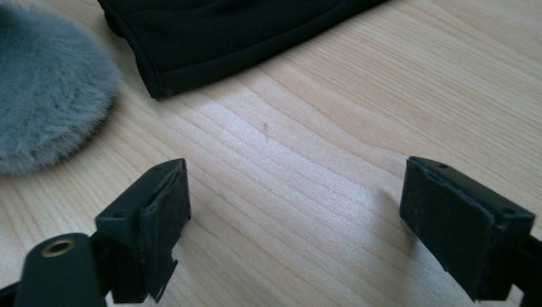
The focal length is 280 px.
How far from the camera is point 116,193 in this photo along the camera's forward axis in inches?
4.22

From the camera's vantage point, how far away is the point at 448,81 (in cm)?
13.4

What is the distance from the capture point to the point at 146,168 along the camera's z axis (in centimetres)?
11.2

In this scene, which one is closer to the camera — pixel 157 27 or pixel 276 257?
pixel 276 257

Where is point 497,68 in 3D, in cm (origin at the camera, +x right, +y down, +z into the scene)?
(11.4, -4.2, 13.8)

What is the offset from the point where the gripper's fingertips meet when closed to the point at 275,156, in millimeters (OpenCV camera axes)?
(-7, -5, 2)

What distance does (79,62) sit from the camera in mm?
108

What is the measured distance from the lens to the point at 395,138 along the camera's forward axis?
0.118 meters

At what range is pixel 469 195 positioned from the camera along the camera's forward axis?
0.213 ft

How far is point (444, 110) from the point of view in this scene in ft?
0.413

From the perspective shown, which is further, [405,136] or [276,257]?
[405,136]

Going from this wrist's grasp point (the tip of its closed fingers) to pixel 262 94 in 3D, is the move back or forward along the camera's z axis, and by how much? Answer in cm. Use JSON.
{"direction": "forward", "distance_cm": 1.8}

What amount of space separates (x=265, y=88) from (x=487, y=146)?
10.0 cm

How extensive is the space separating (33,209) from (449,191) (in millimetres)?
139

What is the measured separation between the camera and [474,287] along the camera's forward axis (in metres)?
0.063

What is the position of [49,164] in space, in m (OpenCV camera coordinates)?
(-0.088, 0.004, 0.110)

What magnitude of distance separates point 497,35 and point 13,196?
24.1cm

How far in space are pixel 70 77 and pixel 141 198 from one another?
7.5cm

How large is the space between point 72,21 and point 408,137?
188 millimetres

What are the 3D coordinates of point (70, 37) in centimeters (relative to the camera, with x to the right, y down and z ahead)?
(-8.1, -4.7, 11.2)

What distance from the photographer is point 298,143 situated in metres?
0.117

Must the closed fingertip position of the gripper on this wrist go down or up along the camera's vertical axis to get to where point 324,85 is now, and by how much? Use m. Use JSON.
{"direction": "up", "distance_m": 0.039}

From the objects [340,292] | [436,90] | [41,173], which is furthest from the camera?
[436,90]

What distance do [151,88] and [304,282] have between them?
100mm

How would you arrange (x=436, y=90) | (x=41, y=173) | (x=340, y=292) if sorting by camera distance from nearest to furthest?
(x=340, y=292) < (x=41, y=173) < (x=436, y=90)

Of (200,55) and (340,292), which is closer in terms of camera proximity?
(340,292)

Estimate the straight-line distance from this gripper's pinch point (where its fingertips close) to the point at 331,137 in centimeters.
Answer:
2.3
